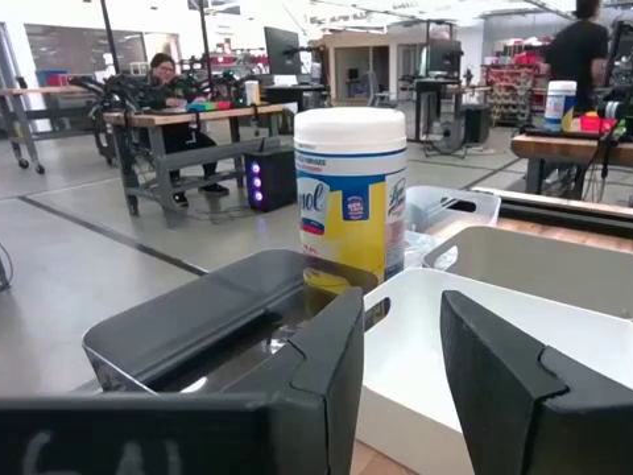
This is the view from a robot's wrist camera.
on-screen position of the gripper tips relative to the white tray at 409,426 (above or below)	above
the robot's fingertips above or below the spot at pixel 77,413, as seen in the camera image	above
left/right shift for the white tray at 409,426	right 0.014 meters
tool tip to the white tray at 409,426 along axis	0.111 meters
